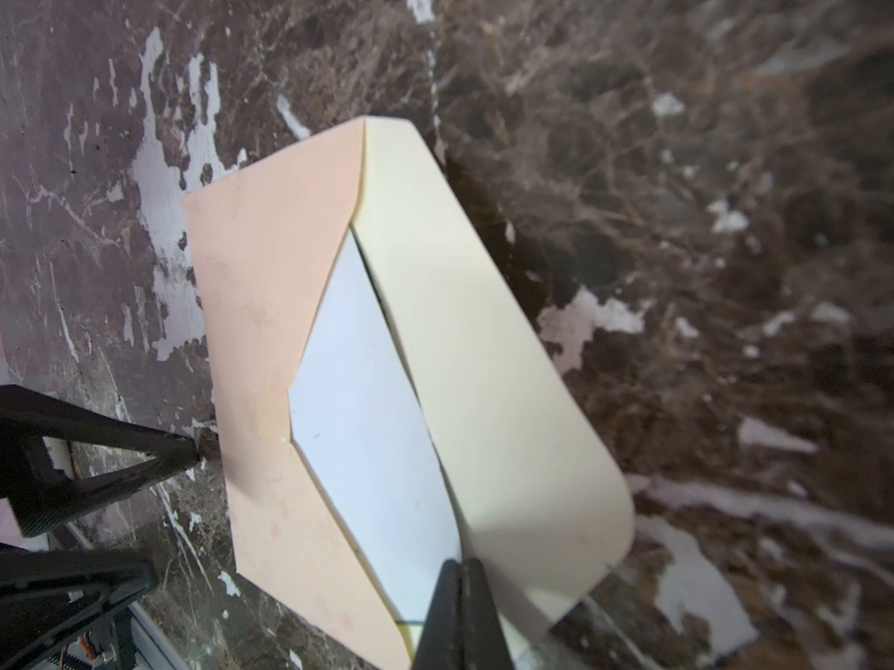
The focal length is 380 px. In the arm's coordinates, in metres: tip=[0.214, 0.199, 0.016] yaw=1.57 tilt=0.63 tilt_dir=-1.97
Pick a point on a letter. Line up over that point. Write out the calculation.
Letter: at (367, 426)
Going straight down, the gripper lands at: (468, 535)
Gap right in the image ≈ -0.036 m
Gap up in the image ≈ 0.018 m
Image right, in the arm's axes = (cos(yaw), sin(yaw)) = (cos(1.57), sin(1.57)) = (0.001, 1.000)
Image up, in the arm's axes = (-sin(yaw), cos(yaw)) = (-1.000, 0.001)
Move = gap right * image right + gap up * image up = -0.036 * (0.001, 1.000) + 0.018 * (-1.000, 0.001) = (-0.018, -0.036) m
New position = tip + move = (0.214, 0.199) + (-0.018, -0.036) = (0.196, 0.163) m
Length of the move = sqrt((-0.018)^2 + (-0.036)^2) = 0.040 m
Lined up to begin with (within 0.02 m)? 0.040 >= 0.02, so no
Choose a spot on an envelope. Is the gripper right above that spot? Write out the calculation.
Envelope: at (255, 320)
Going straight down, the gripper lands at: (468, 535)
Gap right in the image ≈ -0.092 m
Gap up in the image ≈ 0.042 m
Image right, in the arm's axes = (cos(yaw), sin(yaw)) = (cos(1.57), sin(1.57)) = (0.001, 1.000)
Image up, in the arm's axes = (-sin(yaw), cos(yaw)) = (-1.000, 0.001)
Move = gap right * image right + gap up * image up = -0.092 * (0.001, 1.000) + 0.042 * (-1.000, 0.001) = (-0.042, -0.092) m
New position = tip + move = (0.214, 0.199) + (-0.042, -0.092) = (0.172, 0.107) m
Length of the move = sqrt((-0.042)^2 + (-0.092)^2) = 0.101 m
Lined up (within 0.02 m)? 0.101 >= 0.02, so no
